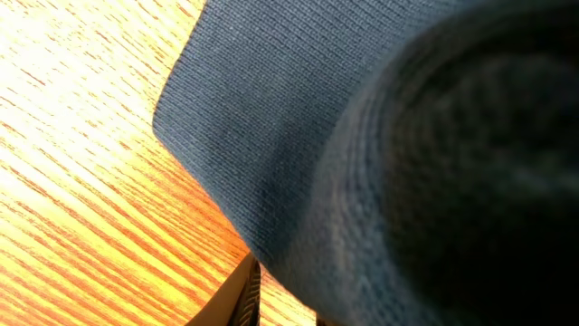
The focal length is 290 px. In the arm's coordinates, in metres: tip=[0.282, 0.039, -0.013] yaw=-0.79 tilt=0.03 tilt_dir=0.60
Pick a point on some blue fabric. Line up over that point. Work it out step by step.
Blue fabric: pixel (270, 116)
Where the gripper would land: (287, 267)
Offset right in the picture ≈ -0.004 m
Offset up in the picture ≈ 0.049 m
Picture right, in the arm's axes = (cos(yaw), sin(yaw)) = (cos(-0.79), sin(-0.79)) = (0.704, -0.710)
Picture up, in the arm's axes = (-sin(yaw), cos(yaw)) = (0.710, 0.704)
Move = offset right × picture right + offset up × picture up = -0.004 × (0.704, -0.710) + 0.049 × (0.710, 0.704) = (0.032, 0.037) m
New position = tip + move = (0.282, 0.039) + (0.032, 0.037) = (0.314, 0.076) m
Distance to move = √(0.032² + 0.037²) = 0.049 m
Lined up before moving (within 0.02 m)? 0.049 ≥ 0.02, so no
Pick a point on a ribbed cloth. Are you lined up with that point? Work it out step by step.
Ribbed cloth: pixel (350, 129)
Where the gripper would land: (287, 267)
Offset right in the picture ≈ 0.016 m
Offset up in the picture ≈ 0.047 m
Picture right, in the arm's axes = (cos(yaw), sin(yaw)) = (cos(-0.79), sin(-0.79)) = (0.704, -0.710)
Picture up, in the arm's axes = (-sin(yaw), cos(yaw)) = (0.710, 0.704)
Move = offset right × picture right + offset up × picture up = 0.016 × (0.704, -0.710) + 0.047 × (0.710, 0.704) = (0.045, 0.022) m
New position = tip + move = (0.282, 0.039) + (0.045, 0.022) = (0.327, 0.061) m
Distance to move = √(0.045² + 0.022²) = 0.050 m
Lined up (within 0.02 m)? 0.050 ≥ 0.02, so no
